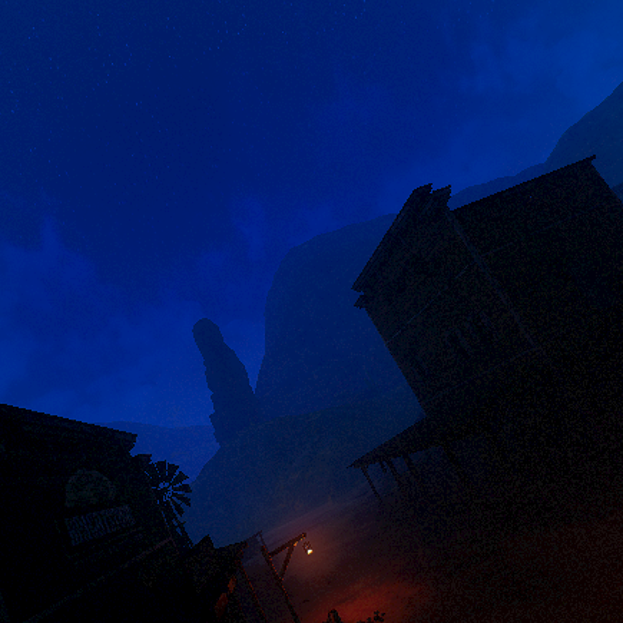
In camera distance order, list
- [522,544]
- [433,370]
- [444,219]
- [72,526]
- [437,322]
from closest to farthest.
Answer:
[72,526] → [522,544] → [444,219] → [437,322] → [433,370]

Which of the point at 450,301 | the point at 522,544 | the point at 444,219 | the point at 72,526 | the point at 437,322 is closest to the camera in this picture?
the point at 72,526

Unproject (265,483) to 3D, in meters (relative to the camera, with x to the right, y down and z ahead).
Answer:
(-6.35, 23.89, 61.28)

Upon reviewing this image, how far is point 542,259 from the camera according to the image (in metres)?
19.0

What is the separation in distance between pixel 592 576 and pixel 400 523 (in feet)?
48.5

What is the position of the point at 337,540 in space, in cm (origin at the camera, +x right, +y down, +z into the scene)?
(160, 1439, 2766)

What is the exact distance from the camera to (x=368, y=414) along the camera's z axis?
63.9 m

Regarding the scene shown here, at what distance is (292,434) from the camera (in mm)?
65777

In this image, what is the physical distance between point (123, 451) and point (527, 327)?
50.2 ft

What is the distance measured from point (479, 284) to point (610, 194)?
7992 millimetres

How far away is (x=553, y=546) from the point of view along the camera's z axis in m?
12.8

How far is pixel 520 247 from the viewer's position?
19039 millimetres

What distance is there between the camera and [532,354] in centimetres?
1764

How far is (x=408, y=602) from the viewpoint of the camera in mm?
13690

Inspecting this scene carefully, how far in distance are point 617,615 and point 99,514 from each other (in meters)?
11.6

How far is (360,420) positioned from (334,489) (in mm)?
11531

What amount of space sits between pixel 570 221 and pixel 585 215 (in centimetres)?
86

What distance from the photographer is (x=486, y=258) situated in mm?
18438

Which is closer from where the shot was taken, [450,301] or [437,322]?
[450,301]

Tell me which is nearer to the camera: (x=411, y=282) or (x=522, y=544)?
(x=522, y=544)

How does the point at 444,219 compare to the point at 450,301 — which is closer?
the point at 444,219

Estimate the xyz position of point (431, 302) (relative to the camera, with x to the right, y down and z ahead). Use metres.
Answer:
(5.63, -0.31, 21.98)

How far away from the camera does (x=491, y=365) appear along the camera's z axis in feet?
65.0
